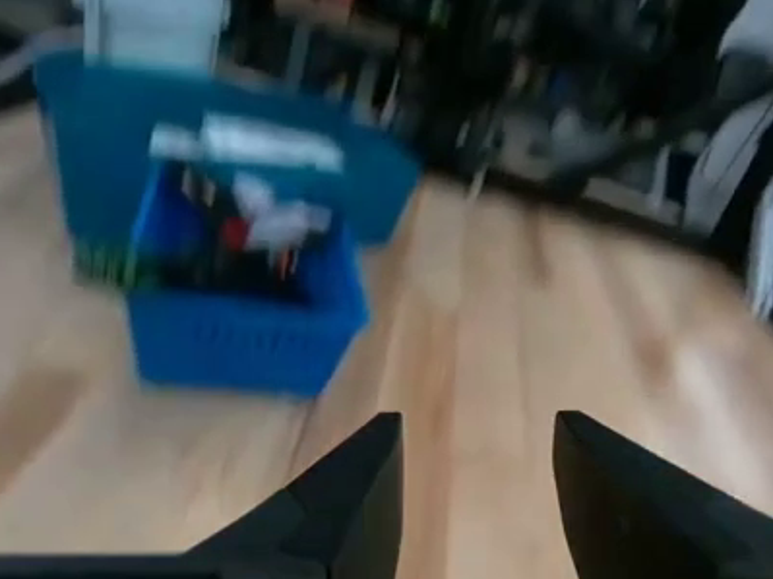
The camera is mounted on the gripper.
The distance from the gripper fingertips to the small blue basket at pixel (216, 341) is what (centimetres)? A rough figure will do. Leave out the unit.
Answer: 21
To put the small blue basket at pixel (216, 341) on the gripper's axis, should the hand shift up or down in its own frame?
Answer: down
